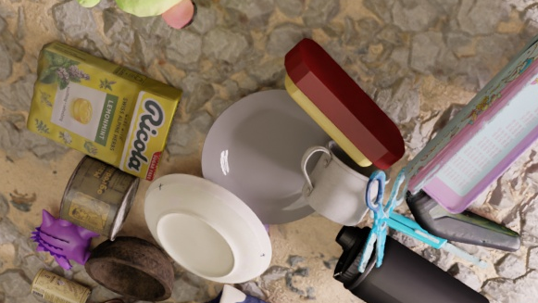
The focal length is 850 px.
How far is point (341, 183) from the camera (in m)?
0.953
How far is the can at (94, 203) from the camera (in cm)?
108.5
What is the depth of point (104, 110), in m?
1.024
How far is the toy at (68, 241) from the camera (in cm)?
115.3
